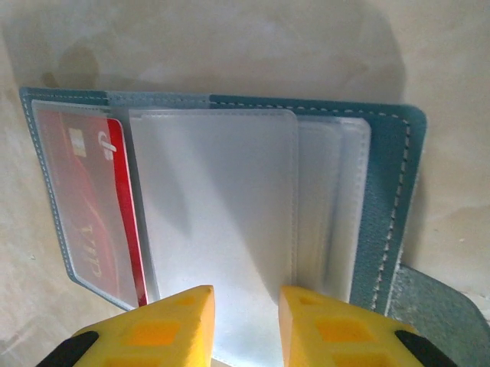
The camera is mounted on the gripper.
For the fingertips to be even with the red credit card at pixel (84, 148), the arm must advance 4.5 cm.
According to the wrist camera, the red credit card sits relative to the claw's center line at 3.4 cm up.
